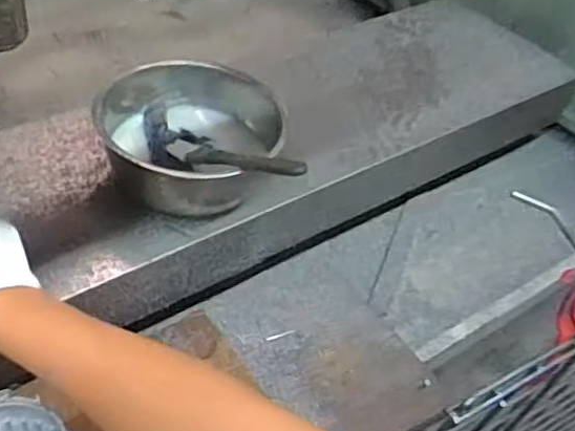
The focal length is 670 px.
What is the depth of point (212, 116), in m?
0.66
